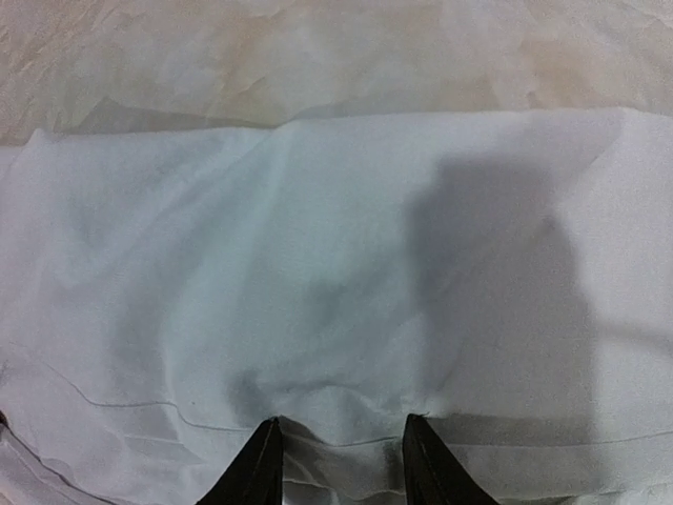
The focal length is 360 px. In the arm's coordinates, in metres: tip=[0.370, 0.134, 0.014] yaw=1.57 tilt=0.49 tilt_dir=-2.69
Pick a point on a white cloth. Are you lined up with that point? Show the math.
White cloth: pixel (340, 276)
Going straight down, the gripper lands at: (342, 436)
Error right in the image ~ -0.001 m
Error up in the image ~ 0.046 m
Image right, in the arm's axes = (cos(yaw), sin(yaw)) = (cos(1.57), sin(1.57)) = (0.001, 1.000)
Image up, in the arm's axes = (-sin(yaw), cos(yaw)) = (-1.000, 0.001)
Move = error right * image right + error up * image up = -0.001 * (0.001, 1.000) + 0.046 * (-1.000, 0.001) = (-0.046, -0.001) m
New position = tip + move = (0.370, 0.134) + (-0.046, -0.001) = (0.324, 0.133) m
Distance to move = sqrt((-0.046)**2 + (-0.001)**2) = 0.046 m
Lined up (within 0.02 m)? 0.046 >= 0.02, so no
